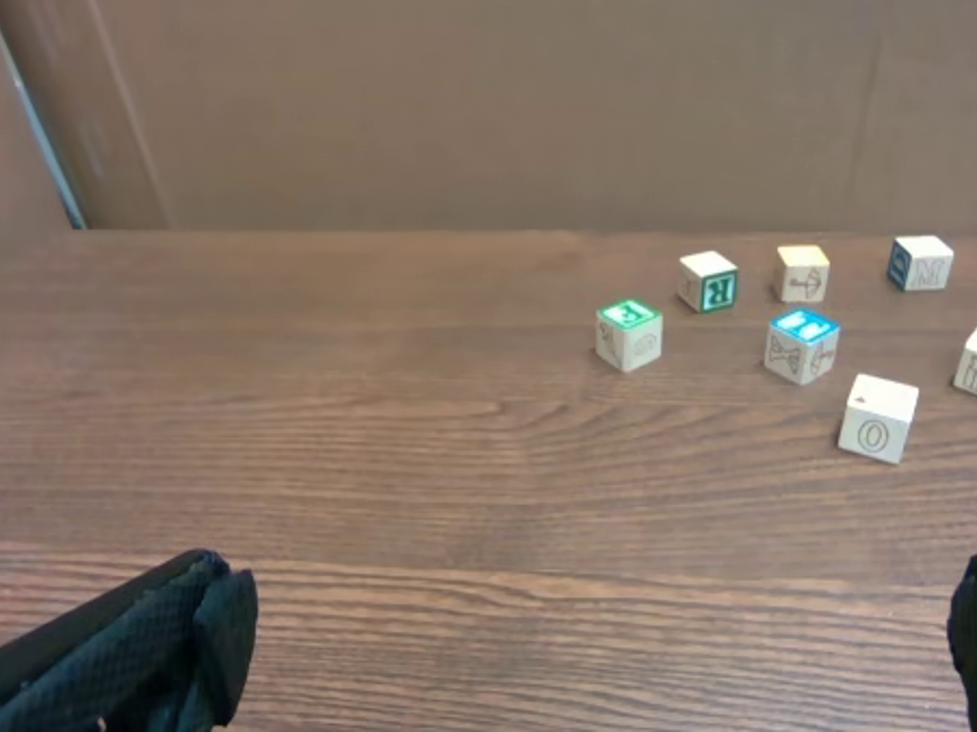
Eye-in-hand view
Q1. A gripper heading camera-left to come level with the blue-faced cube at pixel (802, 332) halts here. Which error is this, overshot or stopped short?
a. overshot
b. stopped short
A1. a. overshot

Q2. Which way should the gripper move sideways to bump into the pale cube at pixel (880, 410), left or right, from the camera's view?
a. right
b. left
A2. a. right

